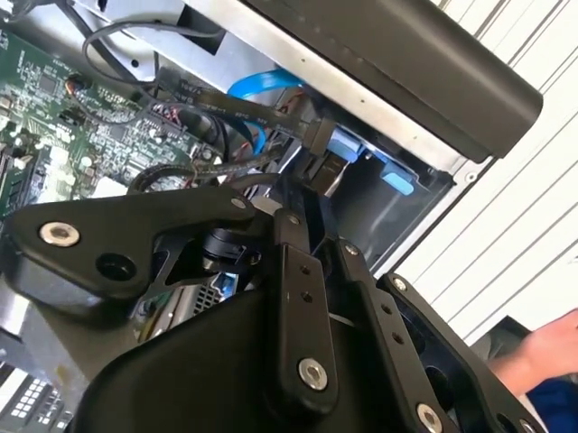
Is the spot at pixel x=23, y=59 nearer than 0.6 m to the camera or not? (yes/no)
Yes
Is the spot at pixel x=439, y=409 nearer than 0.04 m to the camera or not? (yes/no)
No
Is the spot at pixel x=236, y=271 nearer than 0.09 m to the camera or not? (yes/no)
No
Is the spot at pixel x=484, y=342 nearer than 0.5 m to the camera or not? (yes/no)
No
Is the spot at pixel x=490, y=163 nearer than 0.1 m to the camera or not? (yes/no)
No
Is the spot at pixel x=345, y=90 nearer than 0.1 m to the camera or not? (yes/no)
No
